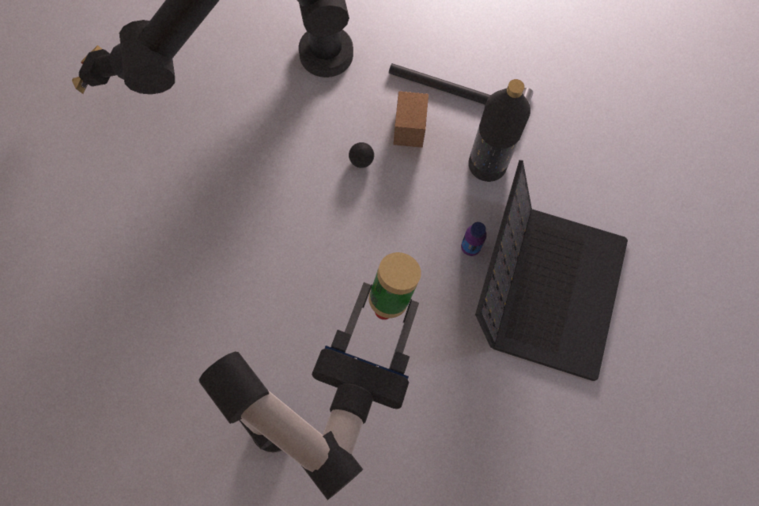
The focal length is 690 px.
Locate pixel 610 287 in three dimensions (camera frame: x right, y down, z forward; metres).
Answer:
(0.486, 0.072, 1.454)

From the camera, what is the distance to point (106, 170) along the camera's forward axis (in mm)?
1533

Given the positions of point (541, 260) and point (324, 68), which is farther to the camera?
point (324, 68)

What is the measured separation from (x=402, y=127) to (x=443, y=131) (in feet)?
0.437

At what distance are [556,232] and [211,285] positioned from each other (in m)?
0.742

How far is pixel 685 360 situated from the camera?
141.6 centimetres

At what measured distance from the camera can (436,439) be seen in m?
1.352

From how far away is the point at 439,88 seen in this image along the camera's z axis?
160.5 cm

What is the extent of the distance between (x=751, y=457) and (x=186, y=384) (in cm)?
112.2

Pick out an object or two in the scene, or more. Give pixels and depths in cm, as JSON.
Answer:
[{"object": "bottle", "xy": [394, 285], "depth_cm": 101.8}, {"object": "box", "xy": [410, 119], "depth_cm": 150.0}]

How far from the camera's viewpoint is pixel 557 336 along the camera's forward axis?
1.415 meters

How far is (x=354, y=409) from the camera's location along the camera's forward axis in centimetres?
95.5

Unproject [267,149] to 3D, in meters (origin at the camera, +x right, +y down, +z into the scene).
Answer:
(-0.252, -0.234, 1.560)

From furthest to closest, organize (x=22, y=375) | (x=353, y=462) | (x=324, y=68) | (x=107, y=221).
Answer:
(x=324, y=68), (x=107, y=221), (x=22, y=375), (x=353, y=462)

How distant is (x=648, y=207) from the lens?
153.1 centimetres

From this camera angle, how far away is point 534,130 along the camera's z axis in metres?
1.591

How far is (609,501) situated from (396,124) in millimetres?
871

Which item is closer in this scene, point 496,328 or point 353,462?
point 353,462
